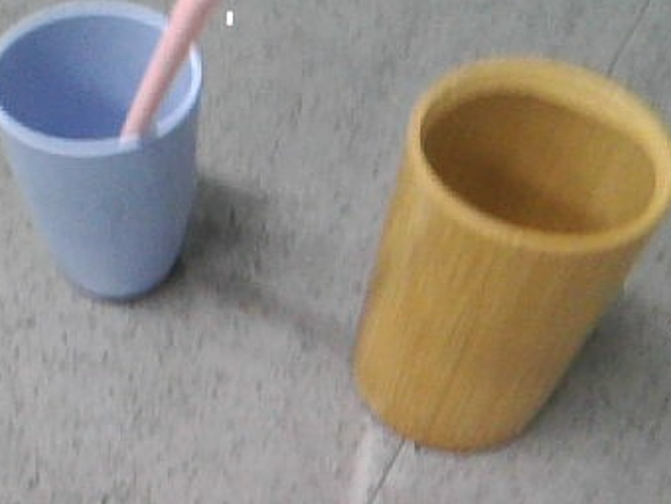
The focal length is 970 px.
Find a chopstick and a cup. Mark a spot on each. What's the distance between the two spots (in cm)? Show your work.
Chopstick: pixel (170, 52), depth ≈ 27.7 cm
Cup: pixel (93, 155), depth ≈ 33.3 cm
Offset across the image ≈ 3.2 cm
Depth offset = 33.3 - 27.7 = 5.6 cm
Straight-line distance = √(offset across the image² + depth offset²) = √(3.2² + 5.6²) = 6.4 cm
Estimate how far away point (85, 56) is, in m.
0.385
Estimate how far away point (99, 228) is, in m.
0.371
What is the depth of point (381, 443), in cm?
39.1
